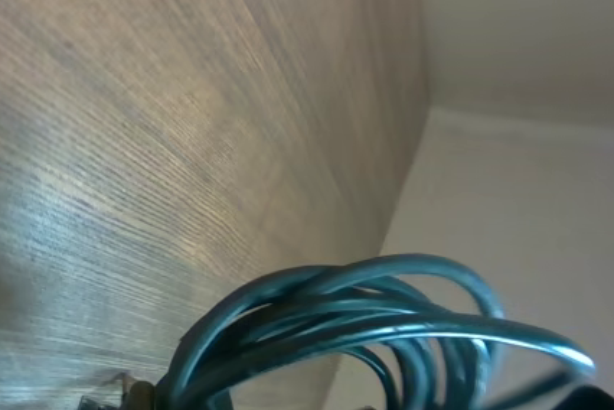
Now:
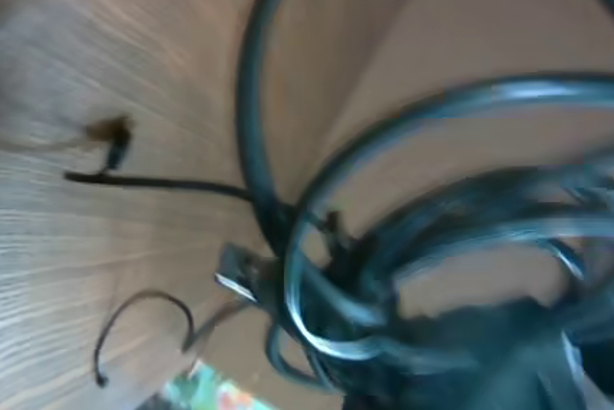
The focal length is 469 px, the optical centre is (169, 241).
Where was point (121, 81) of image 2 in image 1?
[141, 272]
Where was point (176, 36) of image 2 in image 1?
[185, 233]
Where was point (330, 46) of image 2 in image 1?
[339, 222]
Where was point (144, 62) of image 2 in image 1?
[160, 255]
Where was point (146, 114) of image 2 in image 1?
[166, 297]
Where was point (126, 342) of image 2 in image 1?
out of view
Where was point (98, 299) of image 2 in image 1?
out of view
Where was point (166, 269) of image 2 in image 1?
out of view
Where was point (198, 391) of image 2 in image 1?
out of view
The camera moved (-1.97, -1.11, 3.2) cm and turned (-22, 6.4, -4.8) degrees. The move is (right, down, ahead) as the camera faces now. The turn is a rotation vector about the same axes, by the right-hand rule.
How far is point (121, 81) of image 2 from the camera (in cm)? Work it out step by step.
Same point in image 1: (141, 272)
Lens distortion: small
Corrected for the turn = (141, 272) rotated by (22, -6.4, 4.8) degrees = (90, 81)
Shift in x = 90 − 121 = -31 px
Pixels from centre = 90 − 169 = -79 px
Depth = (focal length × move right − pixels from centre × move ahead) / shift = (469 × (-1.97) − (-79) × 3.2) / (-31) = (-923.93 − (-252.8)) / (-31) = -671.13 / (-31) = 21.6 cm
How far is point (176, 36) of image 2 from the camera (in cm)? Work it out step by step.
Same point in image 1: (185, 233)
Lens distortion: small
Corrected for the turn = (185, 233) rotated by (22, -6.4, 4.8) degrees = (140, 41)
Shift in x = 140 − 176 = -36 px
Pixels from centre = 140 − 169 = -29 px
Depth = (focal length × move right − pixels from centre × move ahead) / shift = (469 × (-1.97) − (-29) × 3.2) / (-36) = (-923.93 − (-92.8)) / (-36) = -831.13 / (-36) = 23.1 cm
